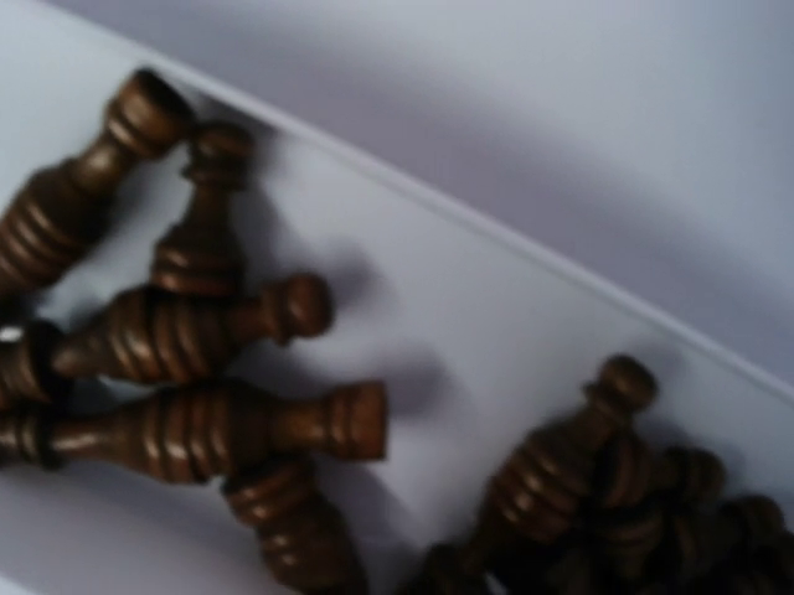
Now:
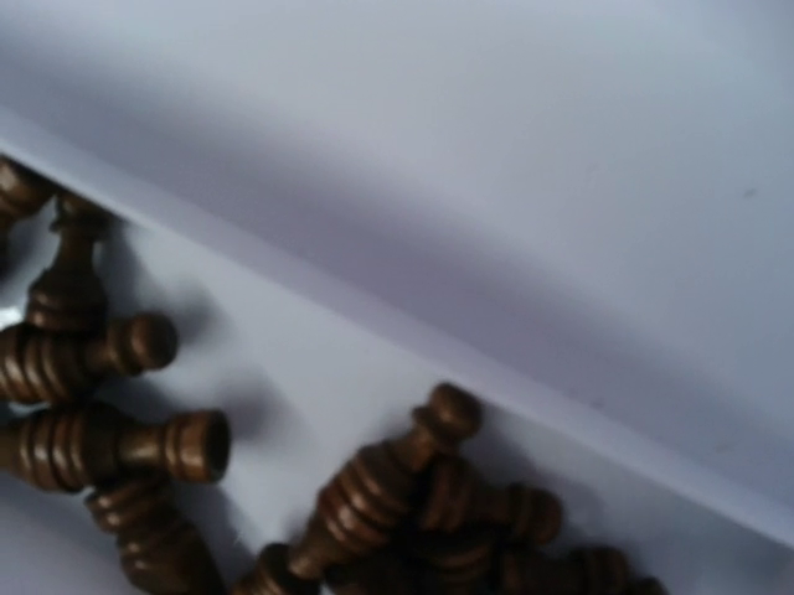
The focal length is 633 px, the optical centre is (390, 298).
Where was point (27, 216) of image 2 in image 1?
[154, 158]
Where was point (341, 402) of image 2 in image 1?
[507, 369]
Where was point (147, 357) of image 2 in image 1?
[306, 322]
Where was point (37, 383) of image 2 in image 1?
[169, 358]
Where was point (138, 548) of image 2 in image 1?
[286, 542]
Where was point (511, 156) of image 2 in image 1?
[682, 116]
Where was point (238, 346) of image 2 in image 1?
[396, 310]
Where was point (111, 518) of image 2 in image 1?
[257, 510]
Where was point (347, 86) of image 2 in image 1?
[521, 31]
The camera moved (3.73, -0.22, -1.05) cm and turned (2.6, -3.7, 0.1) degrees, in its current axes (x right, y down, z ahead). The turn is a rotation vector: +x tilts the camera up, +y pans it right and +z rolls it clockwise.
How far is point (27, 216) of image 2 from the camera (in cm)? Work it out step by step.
In image 1: (154, 158)
Lens distortion: too large to triangulate
Depth by eye ≈ 10.8 cm
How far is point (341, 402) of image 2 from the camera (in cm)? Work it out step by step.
In image 1: (507, 369)
Lens distortion: small
Without the rotation = (507, 369) rotated by (-2.6, 3.7, -0.1) degrees = (551, 399)
Shift in x = 551 - 341 = 210 px
Pixels from centre = 551 - 390 = 161 px
Depth = (focal length · move right - pixels from centre · move ahead) / shift = (633 · 3.73 - 161 · (-1.05)) / 210 = (2361.09 - (-169.05)) / 210 = 2530.14 / 210 = 12.0 cm
